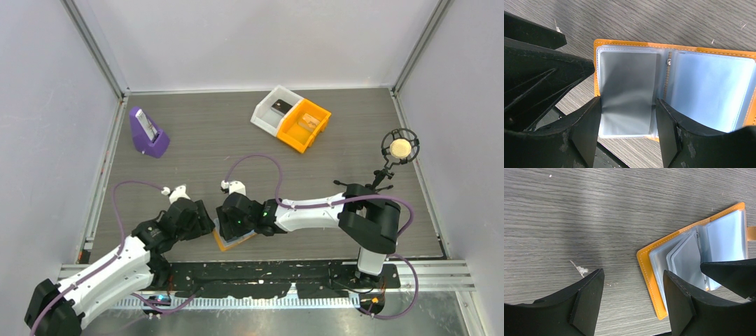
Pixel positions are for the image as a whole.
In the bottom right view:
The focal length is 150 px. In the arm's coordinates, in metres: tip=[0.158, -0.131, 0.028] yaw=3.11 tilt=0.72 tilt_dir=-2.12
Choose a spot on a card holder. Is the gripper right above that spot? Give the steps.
Card holder: pixel (646, 272)
Spot straight below the gripper: (625, 267)
Gap right in the image ≈ 0.023 m
Gap up in the image ≈ -0.007 m
Image right, in the arm's axes = (cos(yaw), sin(yaw)) = (cos(3.11), sin(3.11)) = (-1.000, 0.032)
Image up, in the arm's axes = (-sin(yaw), cos(yaw)) = (-0.032, -1.000)
Move = gap right × image right + gap up × image up = 0.023 × (-1.000, 0.032) + (-0.007) × (-0.032, -1.000) = (-0.023, 0.008) m
Goal = tip + move = (0.158, -0.131) + (-0.023, 0.008) = (0.135, -0.123) m
Length of the move = √((-0.023)² + 0.008²) = 0.024 m
Lined up (within 0.02 m)? 0.024 ≥ 0.02, so no
